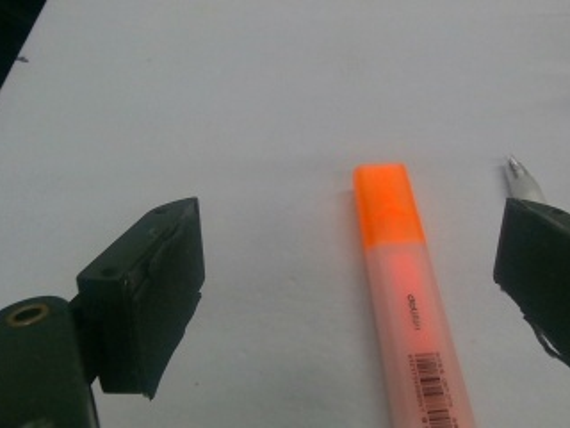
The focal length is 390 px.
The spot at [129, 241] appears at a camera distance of 7.7 centimeters.
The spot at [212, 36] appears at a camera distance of 25.4 centimeters.
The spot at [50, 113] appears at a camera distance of 22.0 centimeters.
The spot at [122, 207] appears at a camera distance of 18.3 centimeters.
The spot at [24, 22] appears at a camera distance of 101.1 centimeters.
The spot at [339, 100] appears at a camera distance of 21.7 centimeters.
